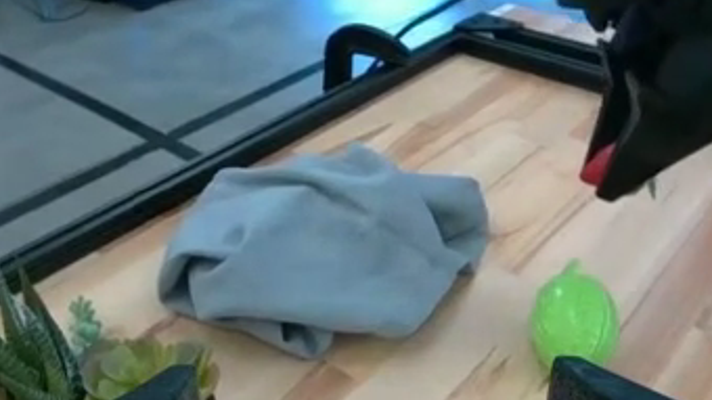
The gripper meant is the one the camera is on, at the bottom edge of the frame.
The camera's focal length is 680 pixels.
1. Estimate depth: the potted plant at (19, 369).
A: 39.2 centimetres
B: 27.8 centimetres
B
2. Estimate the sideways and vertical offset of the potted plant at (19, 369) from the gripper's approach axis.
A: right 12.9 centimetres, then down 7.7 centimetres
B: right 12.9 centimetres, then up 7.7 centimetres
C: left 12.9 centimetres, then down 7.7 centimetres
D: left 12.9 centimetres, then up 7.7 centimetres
C
